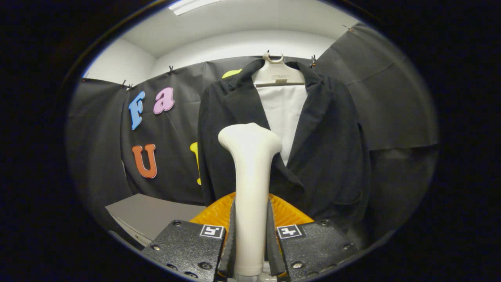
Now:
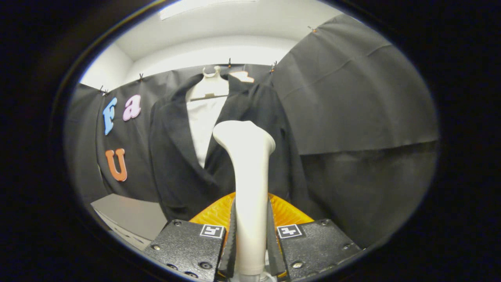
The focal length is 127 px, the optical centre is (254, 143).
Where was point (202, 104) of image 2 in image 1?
[278, 91]
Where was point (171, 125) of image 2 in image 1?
[242, 111]
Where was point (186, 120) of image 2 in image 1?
[260, 109]
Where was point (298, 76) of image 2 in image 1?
[345, 72]
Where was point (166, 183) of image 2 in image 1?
[231, 181]
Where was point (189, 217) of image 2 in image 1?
hidden
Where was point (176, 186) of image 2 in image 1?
hidden
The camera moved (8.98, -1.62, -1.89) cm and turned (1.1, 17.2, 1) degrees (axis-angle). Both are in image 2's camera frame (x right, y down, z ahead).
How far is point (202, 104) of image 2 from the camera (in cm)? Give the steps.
Match in image 1: (278, 91)
Lens distortion: too large to triangulate
Depth by eye ~ 25.8 cm
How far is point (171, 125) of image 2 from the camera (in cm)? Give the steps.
Match in image 1: (242, 111)
Lens distortion: too large to triangulate
Depth by eye ~ 22.7 cm
